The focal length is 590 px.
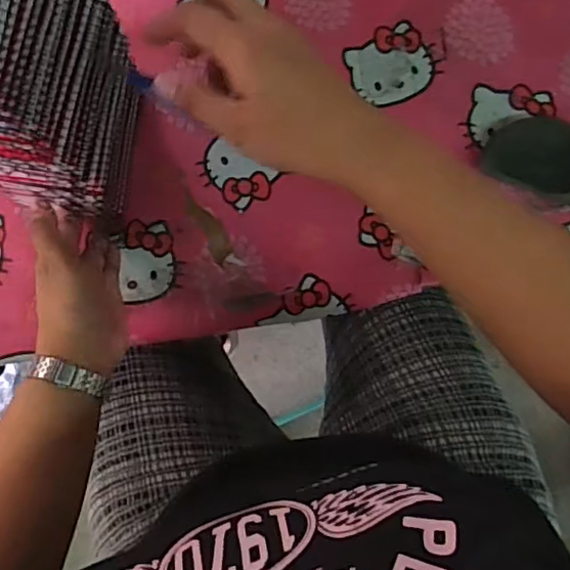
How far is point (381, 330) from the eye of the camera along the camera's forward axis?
55.2cm

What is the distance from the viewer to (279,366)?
1221mm

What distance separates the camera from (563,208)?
1.707 ft

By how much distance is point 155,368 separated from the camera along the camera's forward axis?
1.888ft

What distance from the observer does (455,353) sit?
0.537 metres

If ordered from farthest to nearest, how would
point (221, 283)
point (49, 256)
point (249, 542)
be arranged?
point (221, 283) > point (49, 256) > point (249, 542)

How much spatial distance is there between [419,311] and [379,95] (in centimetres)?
20.4

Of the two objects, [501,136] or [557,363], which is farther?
[501,136]

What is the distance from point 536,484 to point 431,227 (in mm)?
302

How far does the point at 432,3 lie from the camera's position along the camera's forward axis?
0.561 m

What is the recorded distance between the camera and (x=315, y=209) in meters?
0.535

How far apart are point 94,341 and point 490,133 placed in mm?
384

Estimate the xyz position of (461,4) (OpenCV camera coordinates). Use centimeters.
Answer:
(16.8, -26.8, 56.1)

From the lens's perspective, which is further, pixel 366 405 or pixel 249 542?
pixel 366 405

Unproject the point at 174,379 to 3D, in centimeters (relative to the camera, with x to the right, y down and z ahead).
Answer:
(-10.6, 9.1, 57.4)

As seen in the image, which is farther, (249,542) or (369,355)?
(369,355)

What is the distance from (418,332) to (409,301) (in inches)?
1.28

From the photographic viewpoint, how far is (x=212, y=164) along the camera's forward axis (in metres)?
0.540

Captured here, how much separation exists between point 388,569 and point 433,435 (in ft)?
0.862

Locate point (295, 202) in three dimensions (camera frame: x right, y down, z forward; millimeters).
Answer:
(9, -75, 536)

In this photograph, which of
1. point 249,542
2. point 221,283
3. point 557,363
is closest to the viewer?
point 249,542

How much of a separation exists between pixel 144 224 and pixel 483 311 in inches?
12.55

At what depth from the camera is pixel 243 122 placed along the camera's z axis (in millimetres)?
321
